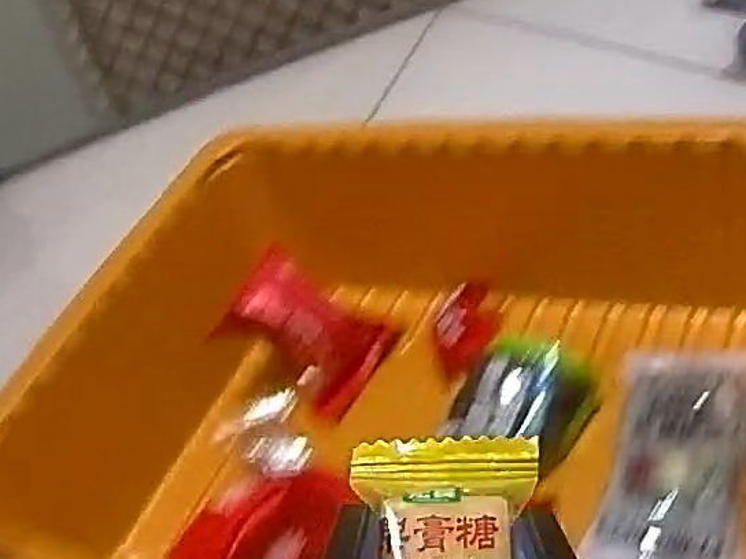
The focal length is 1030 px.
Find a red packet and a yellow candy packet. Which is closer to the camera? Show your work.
Red packet: pixel (336, 344), depth ≈ 37.8 cm
Yellow candy packet: pixel (450, 499), depth ≈ 13.9 cm
Compare the depths: 13.9 < 37.8
Closer to the camera: yellow candy packet
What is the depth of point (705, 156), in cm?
33.0
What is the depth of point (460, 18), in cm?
60.4
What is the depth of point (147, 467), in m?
0.372
